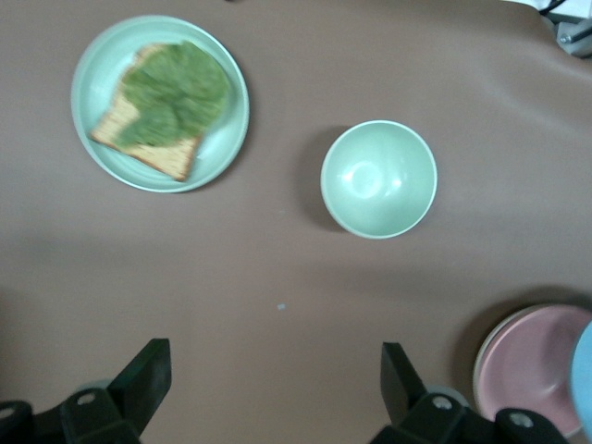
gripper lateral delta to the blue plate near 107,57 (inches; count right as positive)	-8.3
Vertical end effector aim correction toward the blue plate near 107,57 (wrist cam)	up
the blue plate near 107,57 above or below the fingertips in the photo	above
